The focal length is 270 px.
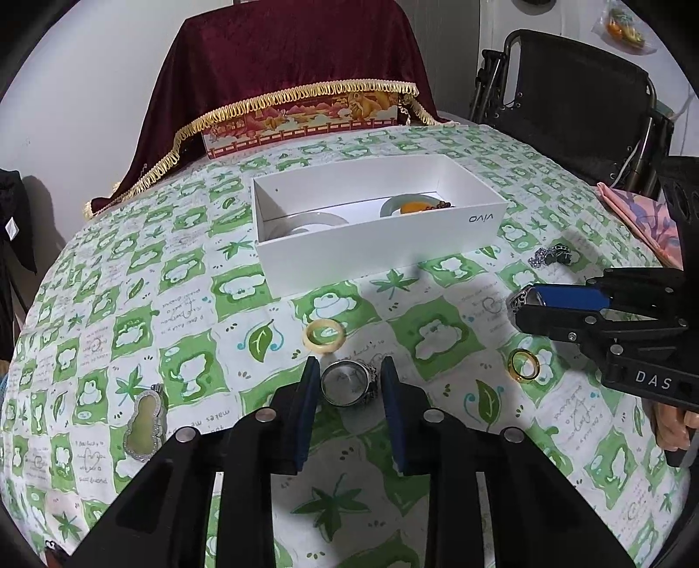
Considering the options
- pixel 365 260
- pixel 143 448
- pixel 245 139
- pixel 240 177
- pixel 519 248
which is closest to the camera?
pixel 143 448

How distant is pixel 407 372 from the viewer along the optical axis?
5.26 inches

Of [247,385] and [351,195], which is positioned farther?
[351,195]

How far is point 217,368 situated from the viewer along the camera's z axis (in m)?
0.13

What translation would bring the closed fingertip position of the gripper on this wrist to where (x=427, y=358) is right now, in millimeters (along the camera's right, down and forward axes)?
(42, -1, 8)

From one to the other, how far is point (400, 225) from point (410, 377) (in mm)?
89

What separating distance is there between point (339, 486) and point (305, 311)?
0.10m

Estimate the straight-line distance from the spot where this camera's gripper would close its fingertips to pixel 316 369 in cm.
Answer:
2.0

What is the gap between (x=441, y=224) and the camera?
16.9 centimetres

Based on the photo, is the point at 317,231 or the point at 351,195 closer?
the point at 317,231

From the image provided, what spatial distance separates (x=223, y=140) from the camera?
1.329 feet

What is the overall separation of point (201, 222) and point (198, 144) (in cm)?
35.4

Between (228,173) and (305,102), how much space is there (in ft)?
0.74

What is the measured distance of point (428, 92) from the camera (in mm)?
435

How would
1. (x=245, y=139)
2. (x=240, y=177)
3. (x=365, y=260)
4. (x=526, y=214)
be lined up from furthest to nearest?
(x=245, y=139), (x=240, y=177), (x=526, y=214), (x=365, y=260)

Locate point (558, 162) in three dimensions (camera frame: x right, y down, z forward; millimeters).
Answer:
(518, -333, 449)

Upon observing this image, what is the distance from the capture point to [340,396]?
0.400ft

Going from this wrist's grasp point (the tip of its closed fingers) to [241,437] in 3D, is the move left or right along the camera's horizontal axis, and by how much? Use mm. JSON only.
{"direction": "left", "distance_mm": 32}

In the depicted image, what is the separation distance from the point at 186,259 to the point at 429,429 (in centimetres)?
21.8

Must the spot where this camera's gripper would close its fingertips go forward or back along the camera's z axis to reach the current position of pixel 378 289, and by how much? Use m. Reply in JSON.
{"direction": "forward", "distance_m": 0.043}

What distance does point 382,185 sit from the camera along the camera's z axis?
0.774 feet

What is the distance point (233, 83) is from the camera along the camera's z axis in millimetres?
321

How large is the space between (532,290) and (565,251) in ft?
0.35

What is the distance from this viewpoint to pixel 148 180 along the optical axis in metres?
0.36

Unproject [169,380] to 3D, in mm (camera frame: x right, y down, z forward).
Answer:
(-104, 48, 125)

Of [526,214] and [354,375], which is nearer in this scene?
[354,375]

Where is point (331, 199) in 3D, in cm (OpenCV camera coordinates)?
(-1.6, -8.8, 23.1)
